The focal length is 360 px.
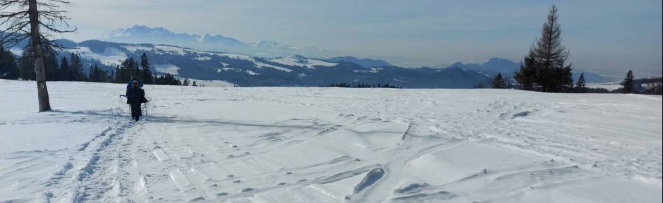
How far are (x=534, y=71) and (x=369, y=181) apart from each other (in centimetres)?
4101

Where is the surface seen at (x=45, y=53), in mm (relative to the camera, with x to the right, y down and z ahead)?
(-12500, -2115, 15664)

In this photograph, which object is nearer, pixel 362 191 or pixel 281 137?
pixel 362 191

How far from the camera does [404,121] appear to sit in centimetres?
1109

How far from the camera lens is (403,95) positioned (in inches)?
850

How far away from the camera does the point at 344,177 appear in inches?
229

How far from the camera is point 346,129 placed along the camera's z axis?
396 inches

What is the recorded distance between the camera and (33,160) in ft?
23.0

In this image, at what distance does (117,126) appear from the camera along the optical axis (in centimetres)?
1157

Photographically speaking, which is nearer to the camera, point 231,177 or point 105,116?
point 231,177

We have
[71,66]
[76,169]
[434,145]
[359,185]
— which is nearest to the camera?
[359,185]

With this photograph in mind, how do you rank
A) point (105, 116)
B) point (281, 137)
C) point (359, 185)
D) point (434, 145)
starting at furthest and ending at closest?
point (105, 116)
point (281, 137)
point (434, 145)
point (359, 185)

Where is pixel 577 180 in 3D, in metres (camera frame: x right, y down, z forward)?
(3.53, 1.13, 5.14)

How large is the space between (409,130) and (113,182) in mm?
6773

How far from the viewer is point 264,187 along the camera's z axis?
5.49 metres

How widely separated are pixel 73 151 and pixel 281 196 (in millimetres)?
5684

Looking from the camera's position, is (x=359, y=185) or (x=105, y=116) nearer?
(x=359, y=185)

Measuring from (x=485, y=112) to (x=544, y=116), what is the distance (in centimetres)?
186

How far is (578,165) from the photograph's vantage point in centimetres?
590

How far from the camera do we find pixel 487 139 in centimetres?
823

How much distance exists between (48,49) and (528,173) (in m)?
18.6

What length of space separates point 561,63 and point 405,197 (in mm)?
41488

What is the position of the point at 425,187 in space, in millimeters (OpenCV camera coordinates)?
(1369, 1251, 5195)
